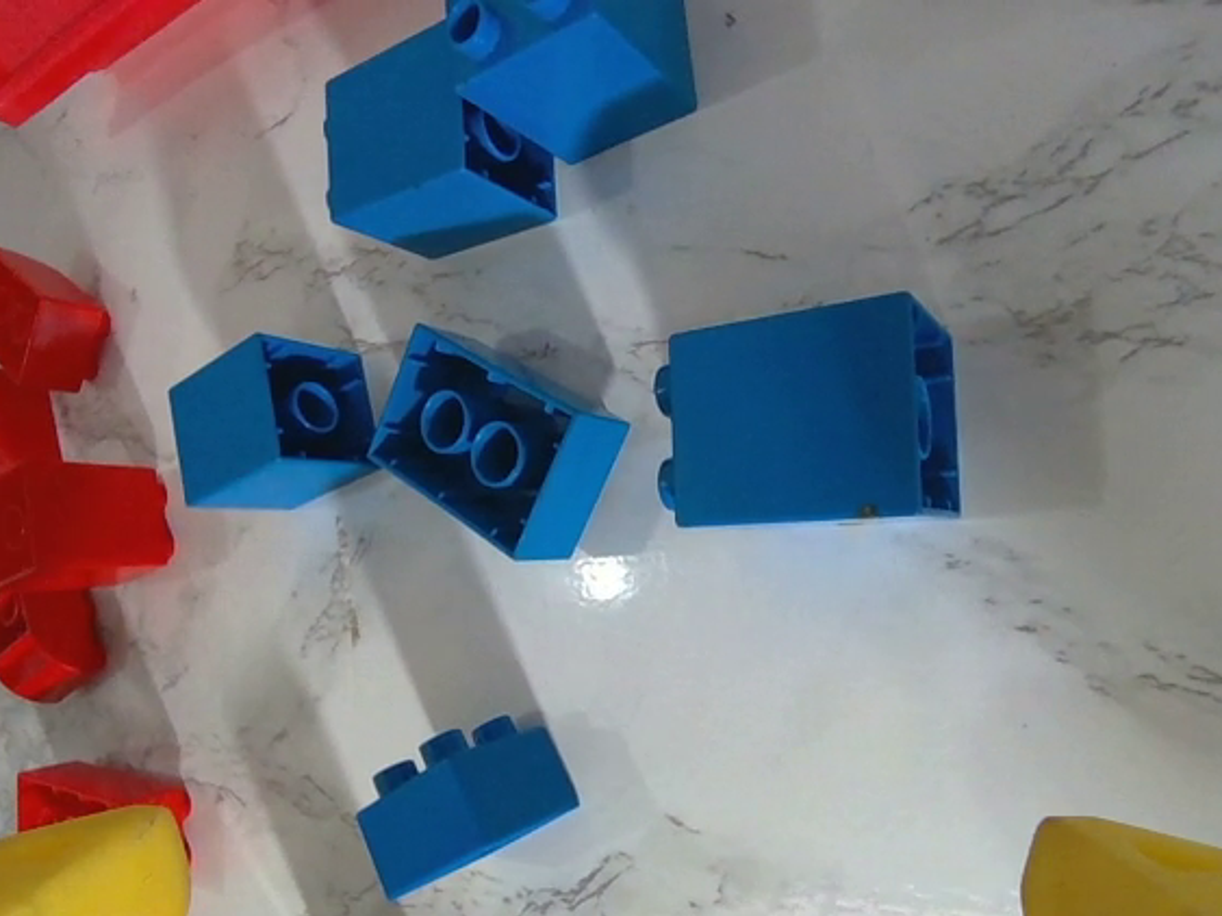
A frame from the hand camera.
<question>Suppose a light puff of air blows the blue lego seen at (815, 413) slightly toward the camera's right. Do the blue lego seen at (815, 413) and the red lego seen at (33, 320) end up closer together or further apart?
[A] further apart [B] closer together</question>
<answer>[A] further apart</answer>
<question>From the camera's view, can you rule out the red lego seen at (33, 320) being to the right of the blue lego seen at (815, 413)?
[A] yes [B] no</question>
<answer>[A] yes</answer>
